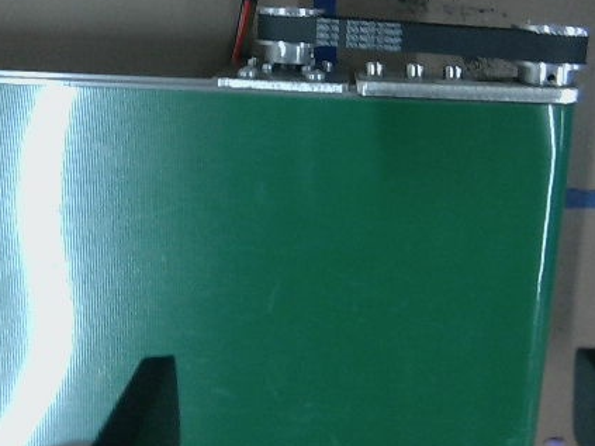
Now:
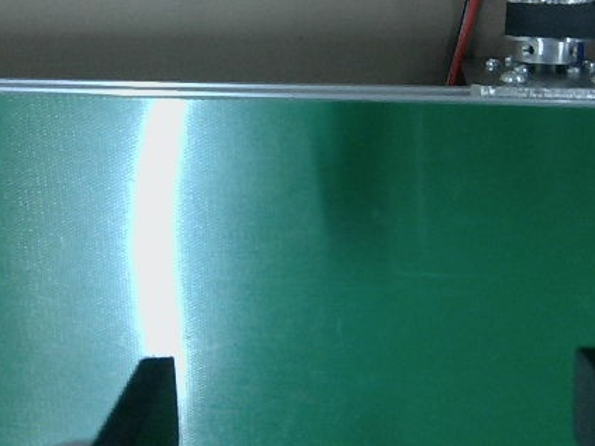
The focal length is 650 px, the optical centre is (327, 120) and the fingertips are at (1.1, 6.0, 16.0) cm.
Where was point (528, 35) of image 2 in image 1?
[273, 40]
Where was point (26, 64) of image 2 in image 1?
out of view
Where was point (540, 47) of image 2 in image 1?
[283, 49]
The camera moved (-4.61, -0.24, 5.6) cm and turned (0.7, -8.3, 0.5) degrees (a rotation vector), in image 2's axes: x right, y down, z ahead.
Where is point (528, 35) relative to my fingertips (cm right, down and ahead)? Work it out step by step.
In image 1: (273, 40)
Lens distortion: small
Without the rotation = (273, 40) rotated by (-0.7, 8.3, -0.5) degrees = (367, 48)
Disparity in x = 367 − 528 = -161 px
Pixels from centre = 367 − 327 = 40 px
Depth = (focal length × move right − pixels from centre × move ahead) ÷ disparity = (650 × (-4.61) − 40 × 5.6) ÷ (-161) = (-2996.5 − 224) ÷ (-161) = -3220.5 ÷ (-161) = 20.0 cm
Right of the camera = (x − centre x) × depth ÷ focal length = (528 − 327) × 20.0 ÷ 650 = 6.2 cm
Down from the camera = (y − centre y) × depth ÷ focal length = (35 − 120) × 20.0 ÷ 650 = -2.6 cm
Offset = (right, down, depth) − fingertips = (6.2, -2.6, 20.0) − (1.1, 6.0, 16.0) = (5.1, -8.6, 4.0) cm
If I closed now, would that point be between the fingertips? no
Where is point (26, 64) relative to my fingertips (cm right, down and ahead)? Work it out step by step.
In image 1: out of view, so can't triangulate
Estimated depth ≈ 26.4 cm
Right of the camera = (x − centre x) × depth ÷ focal length = (26 − 327) × 26.4 ÷ 650 = -12.2 cm
Down from the camera = (y − centre y) × depth ÷ focal length = (64 − 120) × 26.4 ÷ 650 = -2.3 cm
Offset = (right, down, depth) − fingertips = (-12.2, -2.3, 26.4) − (1.1, 6.0, 16.0) = (-13.3, -8.3, 10.4) cm
If I closed now, would that point be between the fingertips? no
